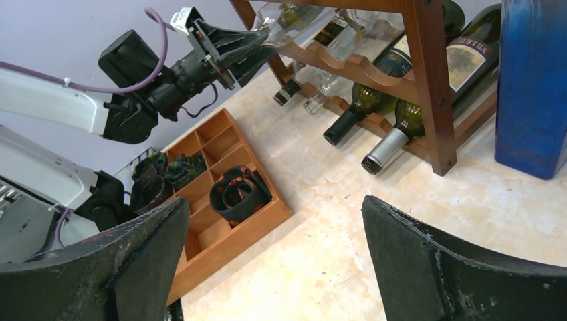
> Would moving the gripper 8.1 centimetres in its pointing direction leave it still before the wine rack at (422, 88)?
Yep.
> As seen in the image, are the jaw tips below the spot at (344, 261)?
Nope.
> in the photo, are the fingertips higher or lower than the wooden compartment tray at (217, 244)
Higher.
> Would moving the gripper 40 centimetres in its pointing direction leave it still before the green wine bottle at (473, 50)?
Nope.
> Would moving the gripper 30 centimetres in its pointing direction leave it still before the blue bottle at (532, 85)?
Nope.
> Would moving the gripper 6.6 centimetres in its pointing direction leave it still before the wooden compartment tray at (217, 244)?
Yep.
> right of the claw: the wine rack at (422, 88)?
Yep.
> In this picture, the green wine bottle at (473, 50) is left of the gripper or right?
Right.
